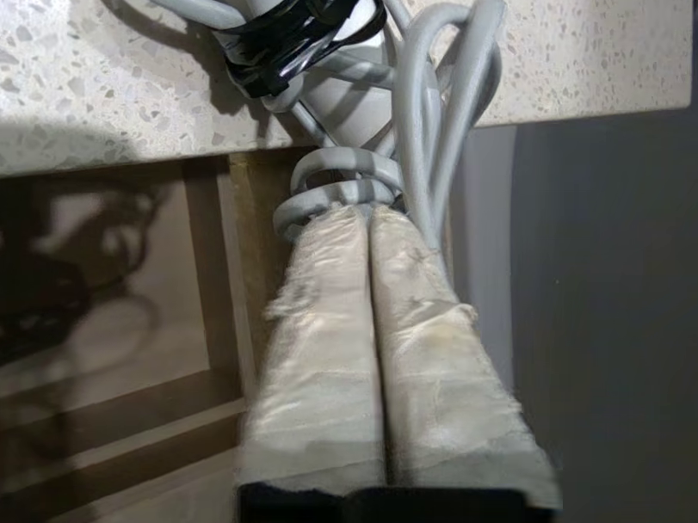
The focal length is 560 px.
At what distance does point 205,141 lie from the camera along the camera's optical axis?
169mm

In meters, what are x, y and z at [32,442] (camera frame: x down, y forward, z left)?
(0.208, 0.616, 0.364)

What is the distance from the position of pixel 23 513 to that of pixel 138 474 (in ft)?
0.359

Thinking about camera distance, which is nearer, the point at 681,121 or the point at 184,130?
the point at 184,130

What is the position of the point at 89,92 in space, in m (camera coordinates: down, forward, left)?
(-0.046, 0.148, 0.071)

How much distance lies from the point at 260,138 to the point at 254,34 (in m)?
0.046

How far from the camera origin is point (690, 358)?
975 mm

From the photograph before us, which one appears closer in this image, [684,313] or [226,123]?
[226,123]

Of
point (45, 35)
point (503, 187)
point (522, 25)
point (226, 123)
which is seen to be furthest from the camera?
point (503, 187)

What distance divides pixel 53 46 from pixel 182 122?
0.039 meters

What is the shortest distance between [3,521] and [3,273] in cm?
26.7

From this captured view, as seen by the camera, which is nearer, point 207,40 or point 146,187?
point 207,40

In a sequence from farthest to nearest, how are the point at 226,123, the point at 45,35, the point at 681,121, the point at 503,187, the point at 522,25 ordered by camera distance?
the point at 681,121
the point at 503,187
the point at 522,25
the point at 226,123
the point at 45,35

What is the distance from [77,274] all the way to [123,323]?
3.37 inches

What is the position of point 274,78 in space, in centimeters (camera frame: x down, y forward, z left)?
(-4.7, 14.3, 2.0)

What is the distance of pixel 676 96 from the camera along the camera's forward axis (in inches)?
12.71

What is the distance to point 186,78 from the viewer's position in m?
0.163

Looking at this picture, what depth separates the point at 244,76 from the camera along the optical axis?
0.480ft

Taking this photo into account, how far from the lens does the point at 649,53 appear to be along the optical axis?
301 mm

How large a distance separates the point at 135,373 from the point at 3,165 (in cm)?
64.1

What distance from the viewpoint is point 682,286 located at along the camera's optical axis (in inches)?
35.97

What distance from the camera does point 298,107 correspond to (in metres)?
0.173

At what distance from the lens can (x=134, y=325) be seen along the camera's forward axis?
2.344 ft
